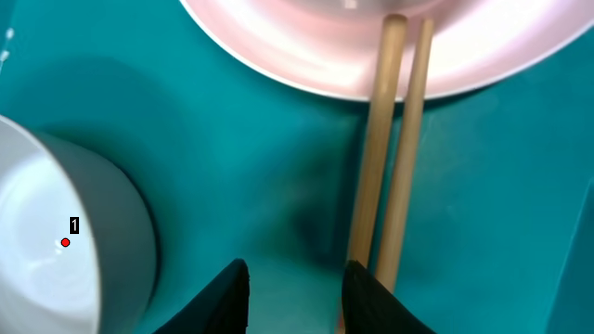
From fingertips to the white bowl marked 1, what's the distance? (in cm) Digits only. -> 11.7
